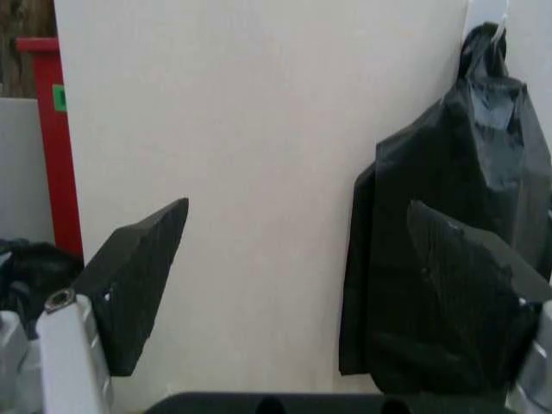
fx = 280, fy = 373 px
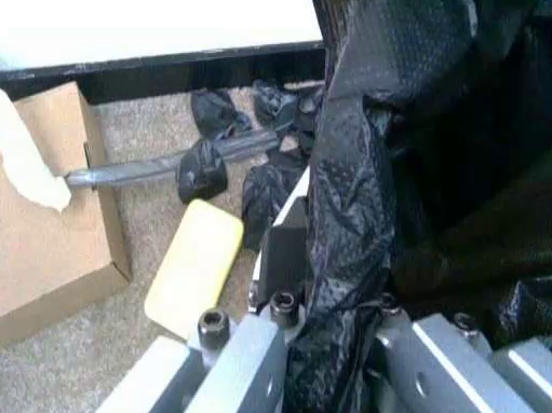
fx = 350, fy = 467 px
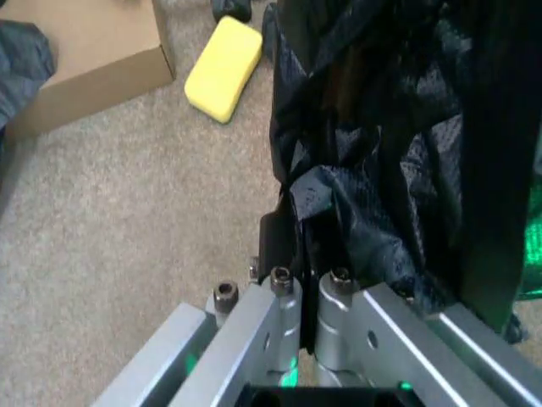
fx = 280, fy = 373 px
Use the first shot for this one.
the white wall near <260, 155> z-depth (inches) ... 17.3
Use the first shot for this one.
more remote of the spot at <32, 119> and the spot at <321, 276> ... spot at <32, 119>
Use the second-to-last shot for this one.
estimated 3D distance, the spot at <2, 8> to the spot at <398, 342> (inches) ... 18.2
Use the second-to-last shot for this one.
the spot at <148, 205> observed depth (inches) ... 17.0
